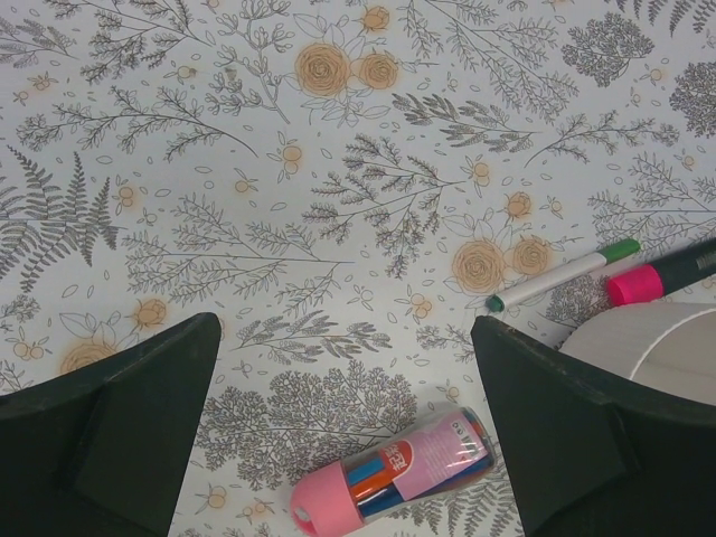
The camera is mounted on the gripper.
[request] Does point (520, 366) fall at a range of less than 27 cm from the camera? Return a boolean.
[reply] true
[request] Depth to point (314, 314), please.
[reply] ~30.9 cm
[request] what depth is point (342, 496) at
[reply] ~26.8 cm
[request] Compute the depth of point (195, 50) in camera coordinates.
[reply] ~30.7 cm
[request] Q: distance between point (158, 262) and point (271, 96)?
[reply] ~14.0 cm
